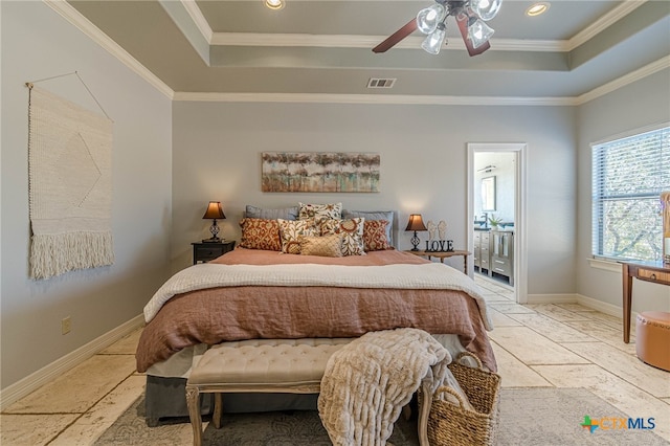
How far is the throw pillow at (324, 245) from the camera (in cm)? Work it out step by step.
Opposite edges: (300, 246), (342, 245)
Physical size ≈ 39.5 cm
Size in the image = √((342 − 300)² + (246 − 245)²) = 42 px
Focal length ≈ 300 px
Depth = focal length × physical size ÷ size in the image = 300 × 39.5 ÷ 42 = 282.1 cm
